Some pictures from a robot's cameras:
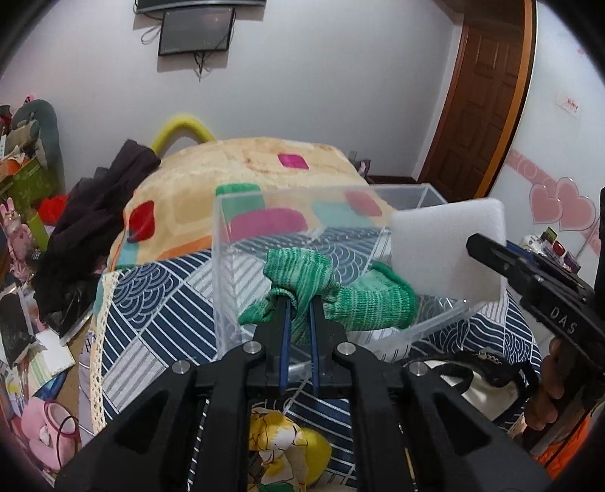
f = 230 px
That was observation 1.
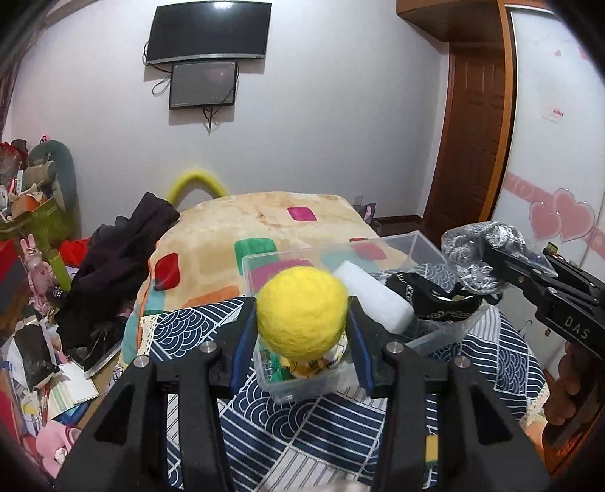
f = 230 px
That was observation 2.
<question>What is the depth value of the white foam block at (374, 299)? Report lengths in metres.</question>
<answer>Estimated at 0.187 m.</answer>
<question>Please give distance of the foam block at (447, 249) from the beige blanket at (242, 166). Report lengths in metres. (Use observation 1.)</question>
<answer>0.551 m or so.</answer>
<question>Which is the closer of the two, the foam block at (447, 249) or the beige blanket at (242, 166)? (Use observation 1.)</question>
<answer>The foam block, I think.</answer>
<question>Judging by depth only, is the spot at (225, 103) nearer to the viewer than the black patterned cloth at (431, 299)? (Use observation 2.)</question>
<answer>no</answer>
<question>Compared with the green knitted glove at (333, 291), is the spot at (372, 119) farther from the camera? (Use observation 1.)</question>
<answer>yes</answer>
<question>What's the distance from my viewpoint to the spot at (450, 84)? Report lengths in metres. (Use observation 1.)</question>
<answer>About 1.430 m from the camera.</answer>
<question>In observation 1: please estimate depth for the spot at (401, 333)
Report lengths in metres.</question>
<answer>0.130 m or so.</answer>
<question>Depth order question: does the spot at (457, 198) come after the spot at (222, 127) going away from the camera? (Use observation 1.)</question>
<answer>yes</answer>
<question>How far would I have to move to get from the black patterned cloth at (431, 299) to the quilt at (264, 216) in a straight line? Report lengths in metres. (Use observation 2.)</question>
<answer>~0.609 m</answer>
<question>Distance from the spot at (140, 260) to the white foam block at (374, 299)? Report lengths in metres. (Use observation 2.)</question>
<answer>Close to 0.654 m.</answer>
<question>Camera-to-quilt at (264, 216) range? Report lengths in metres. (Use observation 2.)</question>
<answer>Close to 0.735 m.</answer>
